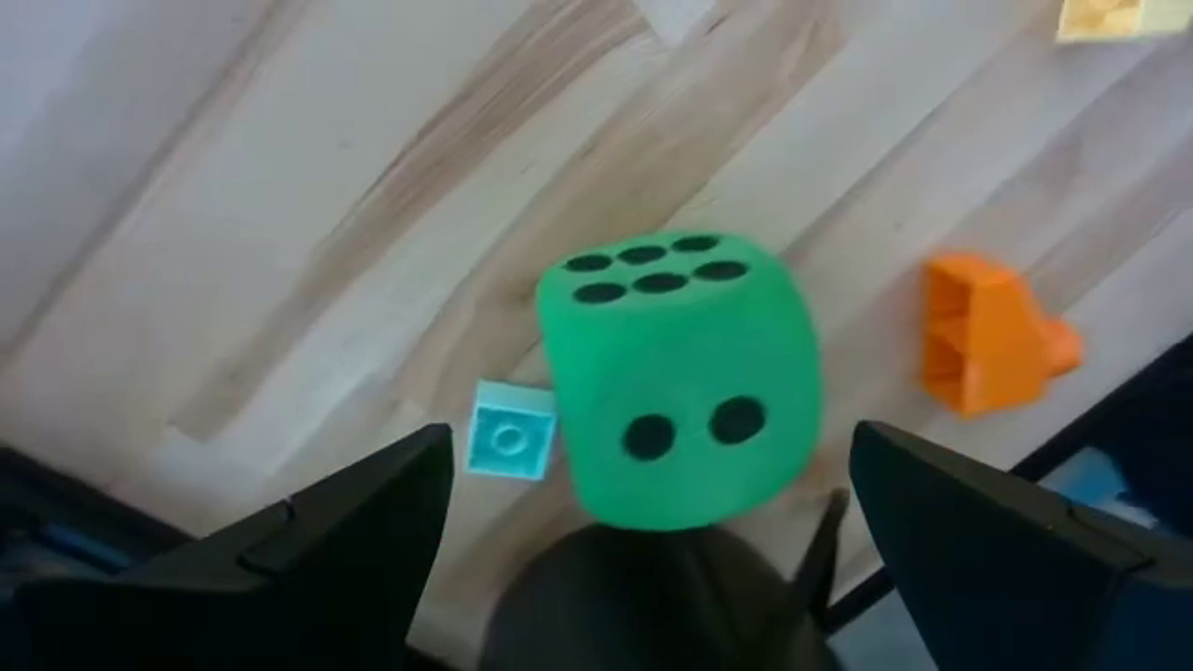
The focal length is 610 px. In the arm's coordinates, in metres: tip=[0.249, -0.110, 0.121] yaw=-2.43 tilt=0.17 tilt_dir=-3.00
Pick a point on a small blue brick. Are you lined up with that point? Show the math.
Small blue brick: pixel (511, 437)
Spot straight below the gripper: (615, 337)
Gap right in the picture ≈ -0.031 m
Gap up in the picture ≈ -0.072 m
Picture right, in the arm's axes = (cos(yaw), sin(yaw)) = (cos(-2.43), sin(-2.43)) = (-0.757, -0.653)
Picture up, in the arm's axes = (-sin(yaw), cos(yaw)) = (0.653, -0.757)
Move = gap right * picture right + gap up * picture up = -0.031 * (-0.757, -0.653) + (-0.072) * (0.653, -0.757) = (-0.024, 0.075) m
Goal = tip + move = (0.249, -0.110) + (-0.024, 0.075) = (0.225, -0.035) m
Length of the move = sqrt((-0.024)^2 + 0.075^2) = 0.079 m
Lined up (within 0.02 m)? 0.079 >= 0.02, so no
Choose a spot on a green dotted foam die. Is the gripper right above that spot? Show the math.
Green dotted foam die: pixel (673, 310)
Spot straight below the gripper: (615, 337)
Gap right in the picture ≈ 0.014 m
Gap up in the picture ≈ 0.006 m
Picture right, in the arm's axes = (cos(yaw), sin(yaw)) = (cos(-2.43), sin(-2.43)) = (-0.757, -0.653)
Picture up, in the arm's axes = (-sin(yaw), cos(yaw)) = (0.653, -0.757)
Move = gap right * picture right + gap up * picture up = 0.014 * (-0.757, -0.653) + 0.006 * (0.653, -0.757) = (-0.007, -0.014) m
Goal = tip + move = (0.249, -0.110) + (-0.007, -0.014) = (0.242, -0.124) m
Length of the move = sqrt((-0.007)^2 + (-0.014)^2) = 0.016 m
Lined up (within 0.02 m)? 0.016 < 0.02, so yes
